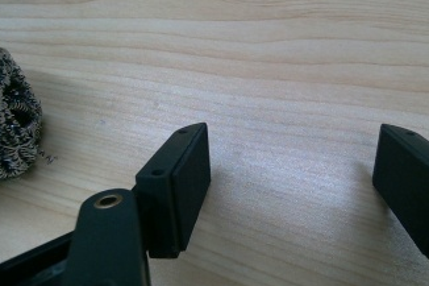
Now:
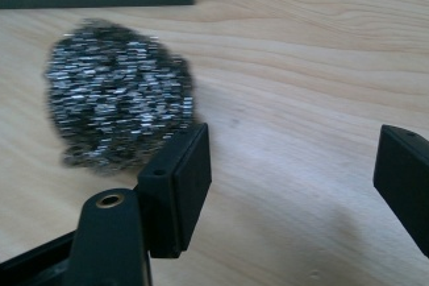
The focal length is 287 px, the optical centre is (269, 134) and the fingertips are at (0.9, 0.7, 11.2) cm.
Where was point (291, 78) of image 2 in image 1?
[174, 60]
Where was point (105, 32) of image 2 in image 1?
out of view
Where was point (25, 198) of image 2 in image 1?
out of view
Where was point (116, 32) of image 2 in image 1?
out of view
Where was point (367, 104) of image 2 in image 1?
[264, 81]
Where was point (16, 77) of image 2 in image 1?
out of view
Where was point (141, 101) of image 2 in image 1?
out of view
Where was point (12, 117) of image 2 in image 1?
out of view
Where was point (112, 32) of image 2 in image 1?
out of view
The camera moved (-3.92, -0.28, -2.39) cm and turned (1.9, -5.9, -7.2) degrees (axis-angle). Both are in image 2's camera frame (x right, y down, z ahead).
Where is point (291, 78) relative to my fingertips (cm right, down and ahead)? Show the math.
In image 1: (174, 60)
Lens distortion: small
Corrected for the turn = (174, 60) rotated by (-1.9, 5.9, 7.2) degrees = (215, 63)
Shift in x = 215 - 291 = -76 px
Pixels from centre = 215 - 269 = -54 px
Depth = (focal length * move right - pixels from centre * move ahead) / shift = (287 * (-3.92) - (-54) * (-2.39)) / (-76) = (-1125.04 - 129.06) / (-76) = -1254.1 / (-76) = 16.5 cm
Right of the camera = (x - centre x) * depth / focal length = (291 - 269) * 16.5 / 287 = 1.3 cm
Down from the camera = (y - centre y) * depth / focal length = (78 - 134) * 16.5 / 287 = -3.2 cm
Offset = (right, down, depth) - fingertips = (1.3, -3.2, 16.5) - (0.9, 0.7, 11.2) = (0.4, -3.9, 5.3) cm
Would the fingertips close on that exact spot? no
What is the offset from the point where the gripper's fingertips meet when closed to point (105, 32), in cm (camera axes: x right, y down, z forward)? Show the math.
In image 1: out of view, so can't triangulate
Depth: about 11.9 cm
Right of the camera = (x - centre x) * depth / focal length = (105 - 269) * 11.9 / 287 = -6.8 cm
Down from the camera = (y - centre y) * depth / focal length = (32 - 134) * 11.9 / 287 = -4.2 cm
Offset = (right, down, depth) - fingertips = (-6.8, -4.2, 11.9) - (0.9, 0.7, 11.2) = (-7.7, -4.9, 0.7) cm
Would the fingertips close on that exact spot? no
